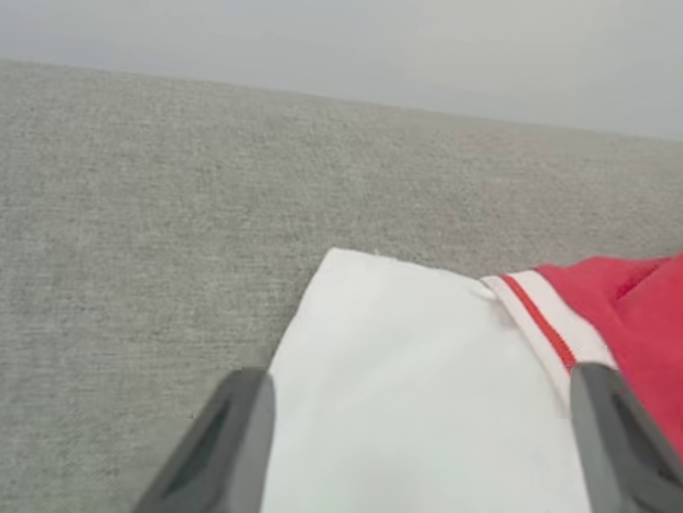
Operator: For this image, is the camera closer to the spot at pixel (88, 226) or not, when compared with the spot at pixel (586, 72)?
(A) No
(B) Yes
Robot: B
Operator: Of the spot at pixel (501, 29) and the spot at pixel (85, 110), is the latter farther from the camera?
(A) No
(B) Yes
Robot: A
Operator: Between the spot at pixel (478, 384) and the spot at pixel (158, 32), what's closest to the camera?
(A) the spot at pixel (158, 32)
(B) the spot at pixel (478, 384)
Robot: B
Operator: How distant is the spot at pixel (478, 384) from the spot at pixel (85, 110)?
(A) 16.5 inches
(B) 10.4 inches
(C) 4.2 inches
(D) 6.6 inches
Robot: D
